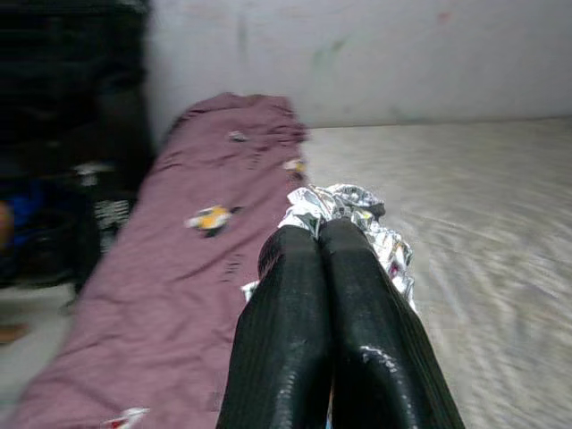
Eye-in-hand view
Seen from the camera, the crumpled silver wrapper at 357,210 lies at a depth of 129mm.
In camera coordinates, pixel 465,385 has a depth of 465mm.
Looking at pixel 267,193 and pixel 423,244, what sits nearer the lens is pixel 423,244.
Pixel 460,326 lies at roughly 546mm from the camera.
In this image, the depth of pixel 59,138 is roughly 1011mm.
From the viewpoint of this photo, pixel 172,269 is 654mm away.
